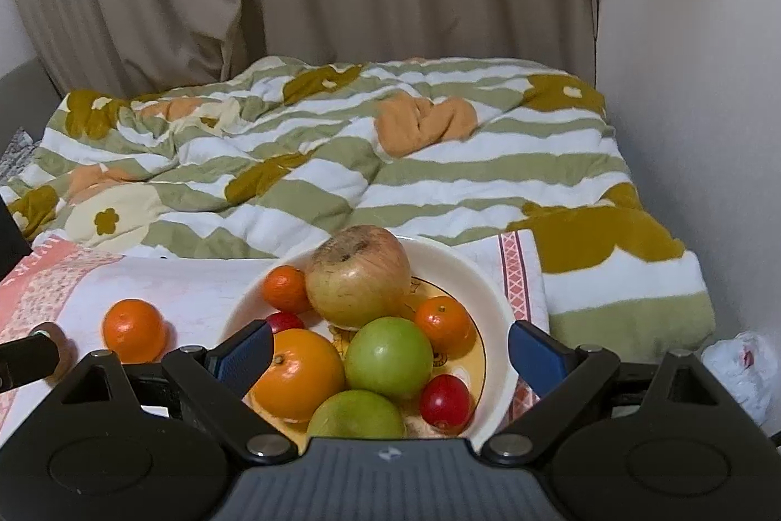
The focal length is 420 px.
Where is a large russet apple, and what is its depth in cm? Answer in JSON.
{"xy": [357, 274], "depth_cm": 25.0}
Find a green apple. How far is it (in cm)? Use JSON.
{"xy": [388, 358], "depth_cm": 22.0}
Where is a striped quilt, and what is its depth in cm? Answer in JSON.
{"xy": [327, 174], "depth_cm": 71.4}
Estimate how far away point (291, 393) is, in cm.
21.5
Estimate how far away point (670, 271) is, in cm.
37.8
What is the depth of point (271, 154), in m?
0.874
